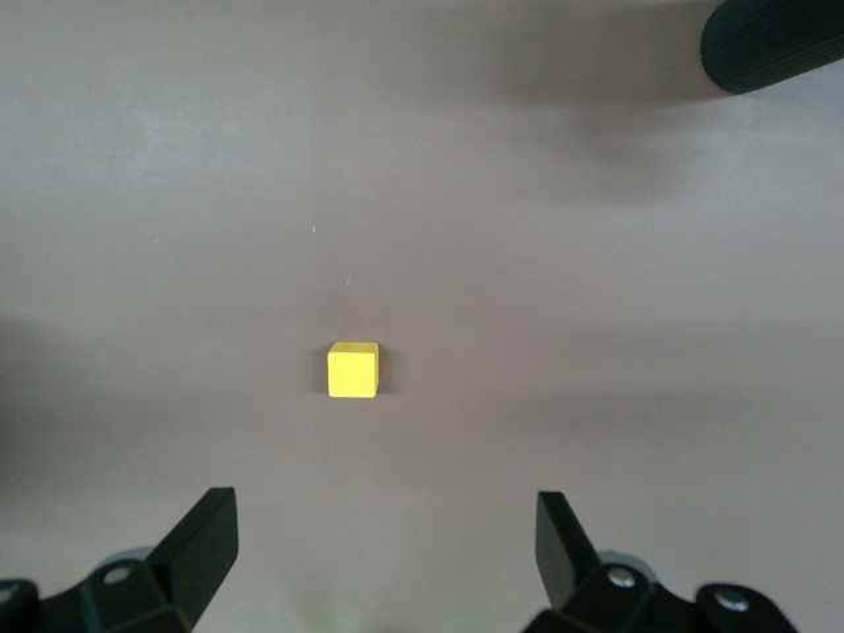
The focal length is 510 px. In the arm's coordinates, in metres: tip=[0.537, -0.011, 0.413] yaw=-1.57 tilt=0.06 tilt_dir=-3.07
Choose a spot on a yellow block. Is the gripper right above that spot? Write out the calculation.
Yellow block: at (352, 368)
Going straight down, the gripper lands at: (410, 308)
Error right in the picture ≈ -0.060 m
Error up in the picture ≈ -0.056 m
Picture right, in the arm's axes = (cos(yaw), sin(yaw)) = (cos(-1.57), sin(-1.57)) = (0.001, -1.000)
Picture up, in the arm's axes = (-sin(yaw), cos(yaw)) = (1.000, 0.001)
Move = error right · picture right + error up · picture up = -0.060 · (0.001, -1.000) + (-0.056) · (1.000, 0.001) = (-0.056, 0.060) m
Goal = tip + move = (0.537, -0.011) + (-0.056, 0.060) = (0.481, 0.049) m
Length of the move = √((-0.056)² + 0.060²) = 0.082 m
Lined up (within 0.02 m)? 0.082 ≥ 0.02, so no
